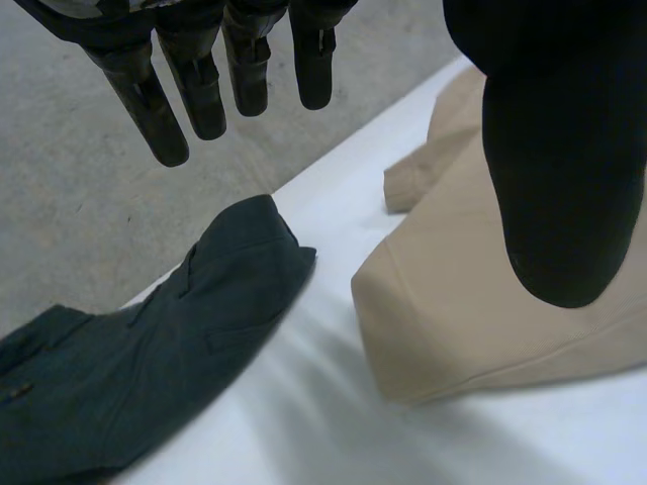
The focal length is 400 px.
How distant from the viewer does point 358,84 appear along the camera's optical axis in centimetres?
74.0

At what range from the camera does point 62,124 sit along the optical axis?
537mm

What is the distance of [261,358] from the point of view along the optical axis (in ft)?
0.969

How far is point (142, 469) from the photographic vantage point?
0.260 m

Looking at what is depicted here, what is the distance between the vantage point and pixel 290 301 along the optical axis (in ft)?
1.102

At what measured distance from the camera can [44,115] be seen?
0.526 metres

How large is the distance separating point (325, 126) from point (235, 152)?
0.175 m

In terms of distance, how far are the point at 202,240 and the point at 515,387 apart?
9.93 inches

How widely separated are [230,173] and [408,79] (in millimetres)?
410

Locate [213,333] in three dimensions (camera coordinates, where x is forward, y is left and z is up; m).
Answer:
(0.288, 0.081, -0.064)

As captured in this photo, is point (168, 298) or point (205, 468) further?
point (168, 298)

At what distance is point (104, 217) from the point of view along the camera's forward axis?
1.907 ft

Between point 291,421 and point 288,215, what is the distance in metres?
0.340

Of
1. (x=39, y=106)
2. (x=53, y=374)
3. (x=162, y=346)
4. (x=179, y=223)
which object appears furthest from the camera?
(x=179, y=223)

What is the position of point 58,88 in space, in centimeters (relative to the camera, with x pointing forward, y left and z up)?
(52.8, 35.8, 21.2)

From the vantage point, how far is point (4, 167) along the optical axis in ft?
1.693

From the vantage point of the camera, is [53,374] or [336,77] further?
[336,77]

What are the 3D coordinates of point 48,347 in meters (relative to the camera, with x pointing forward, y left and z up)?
(0.393, 0.276, -0.101)

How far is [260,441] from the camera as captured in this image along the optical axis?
0.757ft

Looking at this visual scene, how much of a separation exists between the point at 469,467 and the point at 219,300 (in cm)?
20.0

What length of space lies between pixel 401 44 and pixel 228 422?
2.466 ft

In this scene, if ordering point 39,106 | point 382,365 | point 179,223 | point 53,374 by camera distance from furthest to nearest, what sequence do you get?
point 179,223 → point 39,106 → point 53,374 → point 382,365

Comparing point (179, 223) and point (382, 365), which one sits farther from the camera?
point (179, 223)
